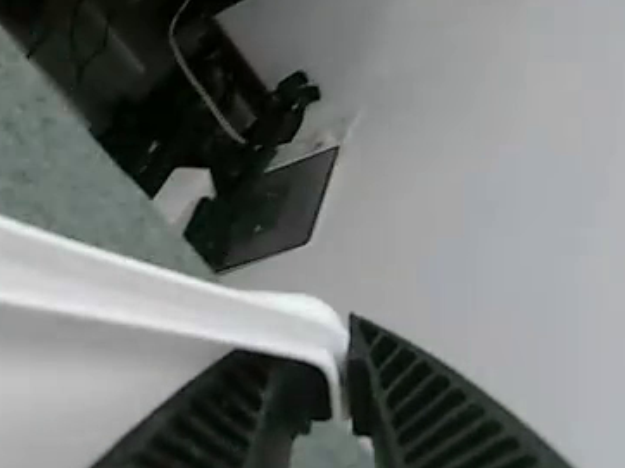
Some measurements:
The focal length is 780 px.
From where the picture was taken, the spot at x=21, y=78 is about 50cm away.
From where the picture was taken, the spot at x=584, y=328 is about 73cm away.
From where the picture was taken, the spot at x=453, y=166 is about 100cm away.
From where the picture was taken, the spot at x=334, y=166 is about 115cm away.
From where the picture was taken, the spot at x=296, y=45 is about 134cm away.
